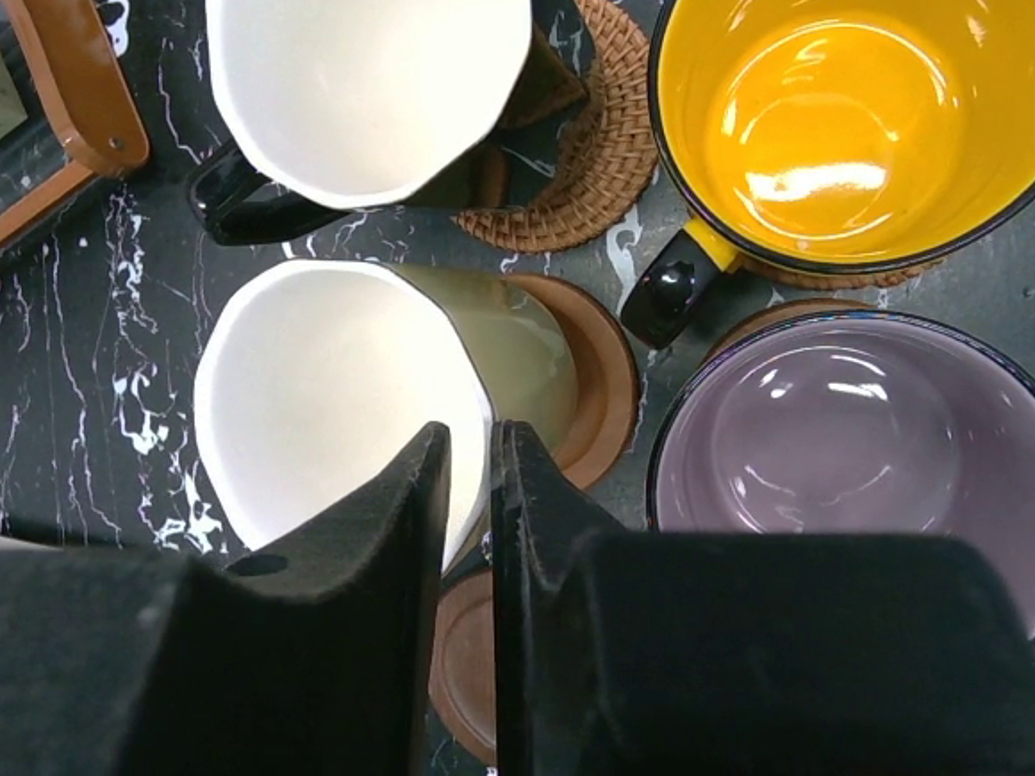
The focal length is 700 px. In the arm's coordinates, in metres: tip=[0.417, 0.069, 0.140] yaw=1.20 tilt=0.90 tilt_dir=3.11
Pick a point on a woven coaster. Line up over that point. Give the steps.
Woven coaster: at (607, 156)
Spot straight below the gripper: (548, 404)
Offset right in the image ~ 0.003 m
Offset up in the image ~ 0.083 m
Image right, in the arm's axes = (cos(yaw), sin(yaw)) = (cos(1.20), sin(1.20)) = (0.362, 0.932)
Image up, in the arm's axes = (-sin(yaw), cos(yaw)) = (-0.932, 0.362)
Move = offset right * image right + offset up * image up = 0.003 * (0.362, 0.932) + 0.083 * (-0.932, 0.362) = (-0.076, 0.033) m
Goal = tip + move = (0.417, 0.069) + (-0.076, 0.033) = (0.341, 0.102) m
Length of the move = sqrt((-0.076)**2 + 0.033**2) = 0.083 m
Lined up before the move (within 0.02 m)? 0.083 >= 0.02, so no
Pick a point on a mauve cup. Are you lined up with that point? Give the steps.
Mauve cup: at (853, 420)
Spot straight below the gripper: (548, 404)
Offset right in the image ~ 0.086 m
Offset up in the image ~ -0.008 m
Image right, in the arm's axes = (cos(yaw), sin(yaw)) = (cos(1.20), sin(1.20)) = (0.362, 0.932)
Image up, in the arm's axes = (-sin(yaw), cos(yaw)) = (-0.932, 0.362)
Move = offset right * image right + offset up * image up = 0.086 * (0.362, 0.932) + (-0.008) * (-0.932, 0.362) = (0.039, 0.077) m
Goal = tip + move = (0.417, 0.069) + (0.039, 0.077) = (0.456, 0.146) m
Length of the move = sqrt(0.039**2 + 0.077**2) = 0.086 m
Lined up (within 0.02 m)? 0.086 >= 0.02, so no
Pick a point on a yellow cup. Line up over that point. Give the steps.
Yellow cup: at (866, 79)
Spot straight below the gripper: (548, 404)
Offset right in the image ~ 0.085 m
Offset up in the image ~ 0.099 m
Image right, in the arm's axes = (cos(yaw), sin(yaw)) = (cos(1.20), sin(1.20)) = (0.362, 0.932)
Image up, in the arm's axes = (-sin(yaw), cos(yaw)) = (-0.932, 0.362)
Move = offset right * image right + offset up * image up = 0.085 * (0.362, 0.932) + 0.099 * (-0.932, 0.362) = (-0.061, 0.115) m
Goal = tip + move = (0.417, 0.069) + (-0.061, 0.115) = (0.356, 0.184) m
Length of the move = sqrt((-0.061)**2 + 0.115**2) = 0.130 m
Lined up before the move (within 0.02 m)? 0.130 >= 0.02, so no
